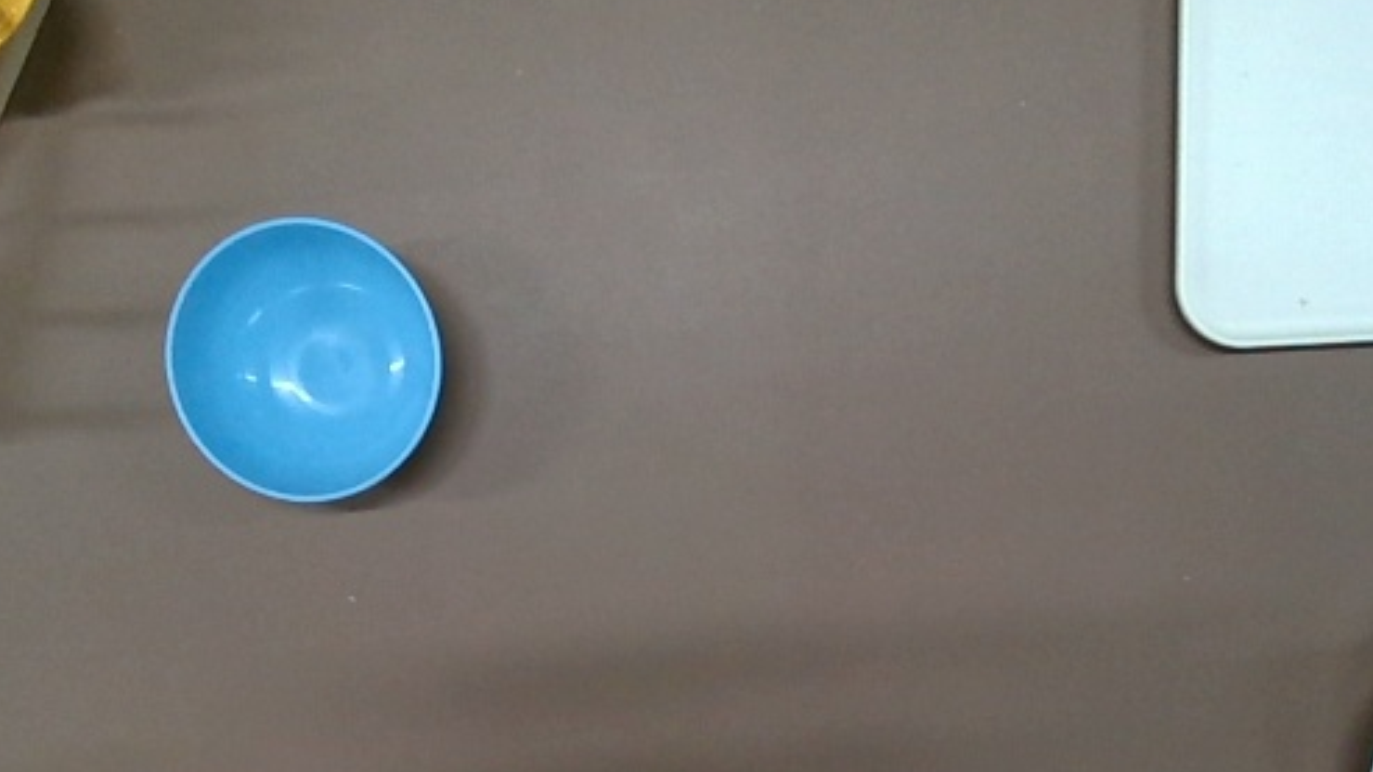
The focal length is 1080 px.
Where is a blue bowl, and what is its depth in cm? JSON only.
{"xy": [304, 355], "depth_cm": 55.2}
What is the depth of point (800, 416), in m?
0.559
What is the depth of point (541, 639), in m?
0.580
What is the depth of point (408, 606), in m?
0.582
